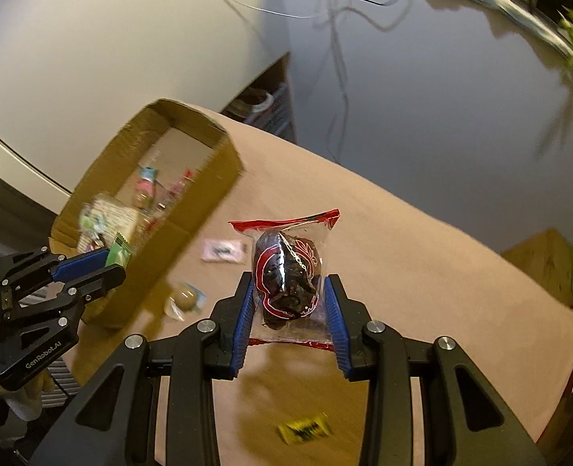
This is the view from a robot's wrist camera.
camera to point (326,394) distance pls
about 19.1 centimeters

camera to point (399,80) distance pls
about 44.4 centimeters

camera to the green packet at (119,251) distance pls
about 16.5 centimeters

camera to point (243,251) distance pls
about 24.2 centimeters

